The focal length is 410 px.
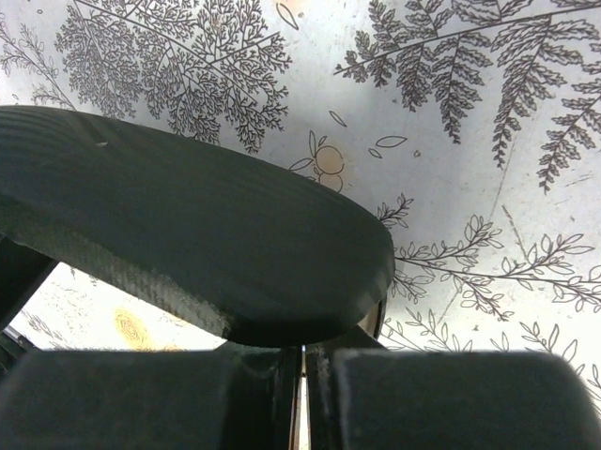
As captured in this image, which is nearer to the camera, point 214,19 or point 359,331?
point 359,331

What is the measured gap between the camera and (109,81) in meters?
0.172

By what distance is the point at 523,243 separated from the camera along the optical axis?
0.365 ft

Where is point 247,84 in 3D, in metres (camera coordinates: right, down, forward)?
(-0.018, -0.047, 0.137)

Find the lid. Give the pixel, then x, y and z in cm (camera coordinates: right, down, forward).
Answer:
(168, 234), at (-3.1, 0.2, 9.7)

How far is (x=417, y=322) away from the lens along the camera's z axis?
14.0cm

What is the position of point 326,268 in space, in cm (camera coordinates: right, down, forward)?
(0.6, 1.0, 9.5)

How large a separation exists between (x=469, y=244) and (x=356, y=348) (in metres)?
0.058

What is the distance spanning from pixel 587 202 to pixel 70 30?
0.651ft

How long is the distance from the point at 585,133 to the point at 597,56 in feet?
0.055

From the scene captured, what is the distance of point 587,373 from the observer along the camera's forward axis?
116mm

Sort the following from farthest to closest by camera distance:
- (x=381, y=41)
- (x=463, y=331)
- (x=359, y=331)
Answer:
(x=463, y=331), (x=381, y=41), (x=359, y=331)

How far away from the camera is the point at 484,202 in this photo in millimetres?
112

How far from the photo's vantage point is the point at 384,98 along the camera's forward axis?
0.377 feet

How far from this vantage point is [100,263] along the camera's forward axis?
0.096 m

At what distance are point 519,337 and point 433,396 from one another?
11.1cm

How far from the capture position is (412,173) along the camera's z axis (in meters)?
0.120

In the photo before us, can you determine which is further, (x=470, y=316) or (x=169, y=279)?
(x=470, y=316)
